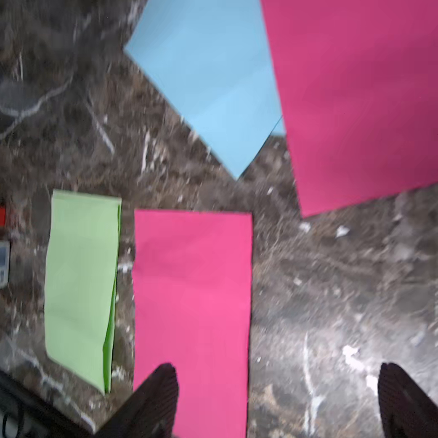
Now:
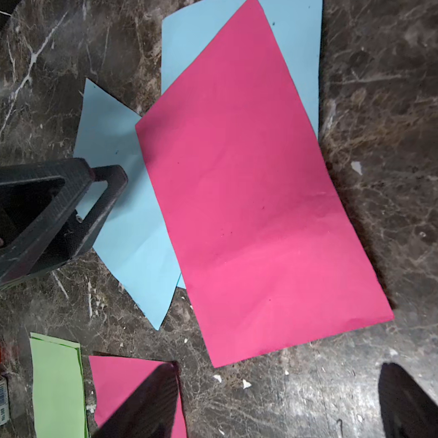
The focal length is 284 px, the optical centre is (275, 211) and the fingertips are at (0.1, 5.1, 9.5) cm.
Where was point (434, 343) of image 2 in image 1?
out of view
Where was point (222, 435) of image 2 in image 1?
[297, 285]
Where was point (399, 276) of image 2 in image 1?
out of view
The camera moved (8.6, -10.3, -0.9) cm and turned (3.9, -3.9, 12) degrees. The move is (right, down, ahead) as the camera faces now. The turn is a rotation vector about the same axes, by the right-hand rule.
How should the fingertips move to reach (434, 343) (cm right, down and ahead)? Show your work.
In image 1: out of view, so can't triangulate
Depth by eye ≈ 14.3 cm
Right of the camera ≈ 8.0 cm
Down from the camera ≈ 6.2 cm
From the fingertips = (right, down, depth) - fingertips = (8.0, 6.2, 14.3) - (0.1, 5.1, 9.5) = (7.9, 1.1, 4.8) cm
Between the fingers? no
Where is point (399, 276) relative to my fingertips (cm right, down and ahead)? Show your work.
In image 1: out of view, so can't triangulate
Depth by eye ≈ 15.0 cm
Right of the camera ≈ 6.5 cm
Down from the camera ≈ 3.2 cm
From the fingertips = (right, down, depth) - fingertips = (6.5, 3.2, 15.0) - (0.1, 5.1, 9.5) = (6.4, -1.9, 5.5) cm
Between the fingers? no
